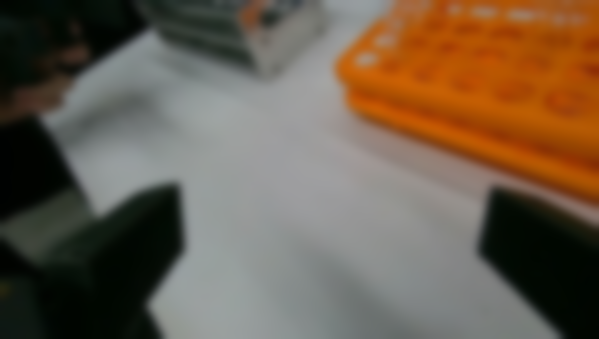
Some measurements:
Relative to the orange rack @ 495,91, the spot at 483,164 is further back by 2.8 cm.
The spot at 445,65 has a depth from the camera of 17.8 cm.
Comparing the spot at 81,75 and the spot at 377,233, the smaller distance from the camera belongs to the spot at 377,233.
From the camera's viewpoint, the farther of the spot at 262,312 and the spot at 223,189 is the spot at 223,189.
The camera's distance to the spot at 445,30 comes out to 19.8 cm.
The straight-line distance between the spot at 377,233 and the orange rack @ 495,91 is 9.8 cm.
